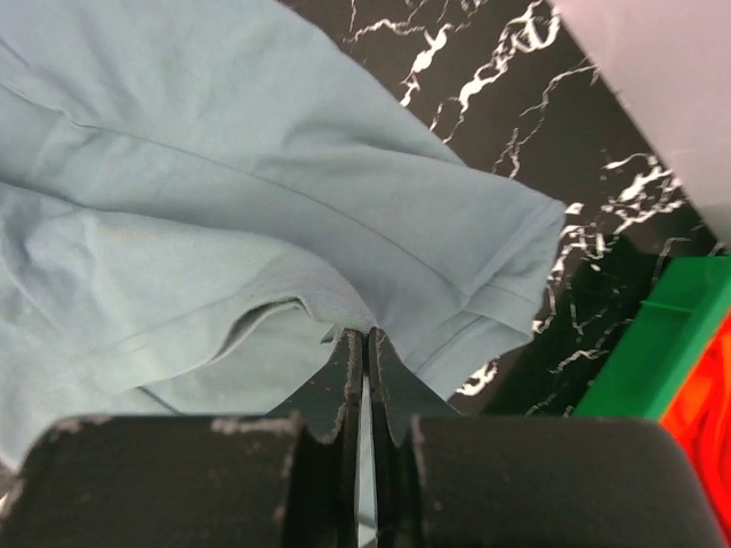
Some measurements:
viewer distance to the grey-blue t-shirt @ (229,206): 23.3 centimeters
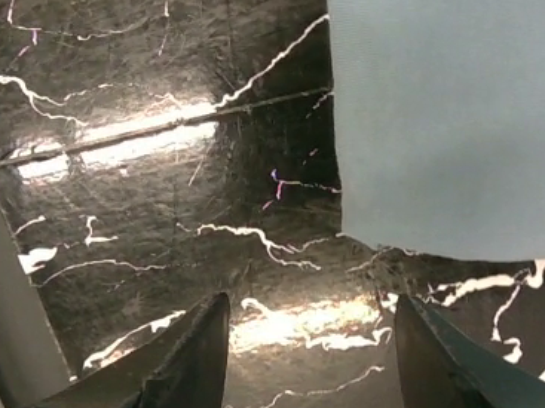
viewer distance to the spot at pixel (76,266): 20.2 centimeters
